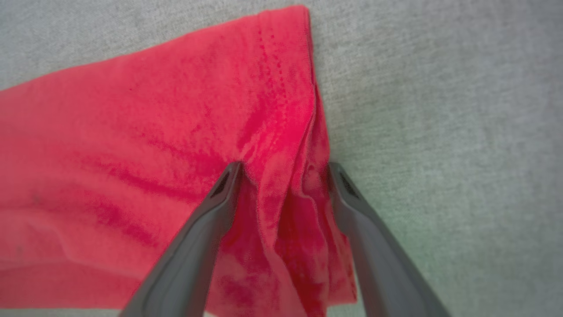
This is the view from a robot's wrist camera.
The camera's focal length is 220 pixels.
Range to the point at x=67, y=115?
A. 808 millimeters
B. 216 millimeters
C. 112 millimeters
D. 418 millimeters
C.

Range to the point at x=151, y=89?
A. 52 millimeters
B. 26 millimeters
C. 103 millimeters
C.

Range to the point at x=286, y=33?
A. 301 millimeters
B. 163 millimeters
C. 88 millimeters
C.

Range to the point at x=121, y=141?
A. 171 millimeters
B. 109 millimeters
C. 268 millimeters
B.

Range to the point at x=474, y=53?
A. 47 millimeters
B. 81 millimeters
B.

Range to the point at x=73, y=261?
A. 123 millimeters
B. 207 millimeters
A.

